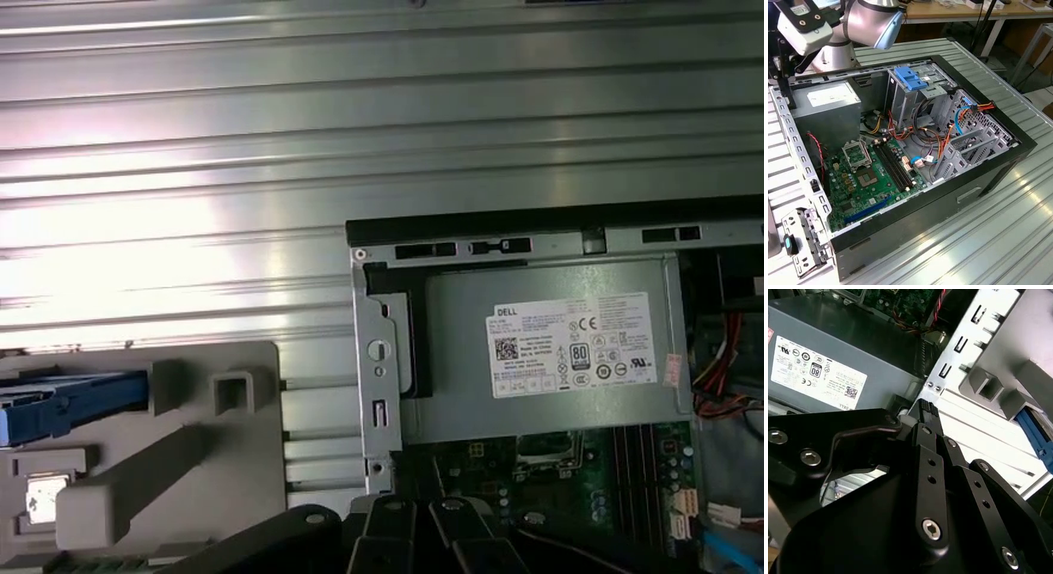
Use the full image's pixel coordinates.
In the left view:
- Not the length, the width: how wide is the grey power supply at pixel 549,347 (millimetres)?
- 77 mm
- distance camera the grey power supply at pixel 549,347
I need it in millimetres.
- 217 mm
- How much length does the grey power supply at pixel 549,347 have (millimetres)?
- 120 mm
